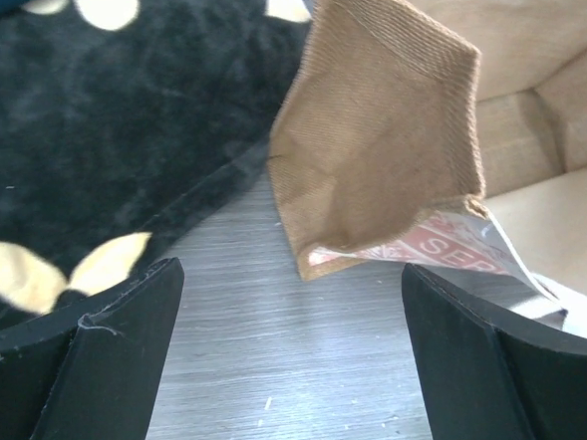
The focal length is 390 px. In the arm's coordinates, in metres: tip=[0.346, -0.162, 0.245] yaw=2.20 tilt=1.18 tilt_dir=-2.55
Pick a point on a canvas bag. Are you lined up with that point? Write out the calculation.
Canvas bag: at (435, 95)
Where the gripper would land if it went straight down: (268, 313)
Offset right in the image: about 0.069 m
Offset up in the image: about 0.088 m
Image right, in the arm's axes = (cos(yaw), sin(yaw)) = (cos(2.20), sin(2.20)) = (-0.589, 0.808)
Image up, in the arm's axes = (-sin(yaw), cos(yaw)) = (-0.808, -0.589)
Move = offset right * image right + offset up * image up = 0.069 * (-0.589, 0.808) + 0.088 * (-0.808, -0.589) = (-0.112, 0.004) m
Target = tip + move = (0.346, -0.162) + (-0.112, 0.004) = (0.234, -0.158) m
Distance to move = sqrt((-0.112)^2 + 0.004^2) = 0.112 m
Lined up (within 0.02 m)? 0.112 >= 0.02, so no
